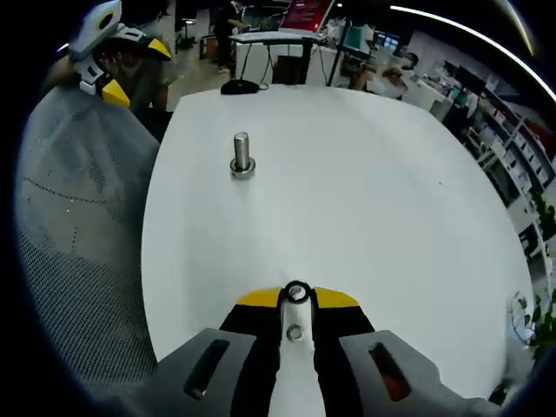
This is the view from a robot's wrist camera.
Q: The white round table at [365, 174] closer than 19 inches to the lens? Return a boolean.
A: True
Q: So is the thin steel stud at [294, 332] further from the camera than 10 inches, would you say? Return a boolean.
A: False
Q: Which of pixel [396, 332] and pixel [263, 122] is at the greater distance from the camera? Answer in a sentence.
A: Measured from the camera, the farther of pixel [396, 332] and pixel [263, 122] is pixel [263, 122].
Q: Checking: how far is pixel [220, 157] from my camera right now? Tell me briefly.
A: Pixel [220, 157] has a depth from the camera of 11.4 inches.
Q: Is pixel [310, 243] less than 20 inches from the camera? Return a boolean.
A: True
Q: What's the depth of pixel [340, 272] in this frame? Tell me briefly.
A: The camera depth at pixel [340, 272] is 8.2 inches.
Q: Please report the distance between the lens and pixel [413, 236]. Tell me briefly.
A: The picture puts pixel [413, 236] at a depth of 10.0 inches.
